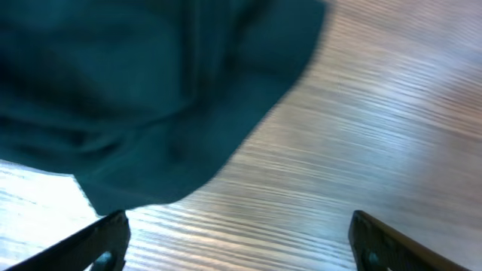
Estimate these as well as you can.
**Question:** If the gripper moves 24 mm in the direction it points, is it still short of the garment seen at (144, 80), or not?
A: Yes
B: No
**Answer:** A: Yes

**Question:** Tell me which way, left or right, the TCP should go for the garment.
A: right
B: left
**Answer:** B: left

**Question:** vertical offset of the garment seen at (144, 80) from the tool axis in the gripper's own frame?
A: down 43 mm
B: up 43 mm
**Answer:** B: up 43 mm

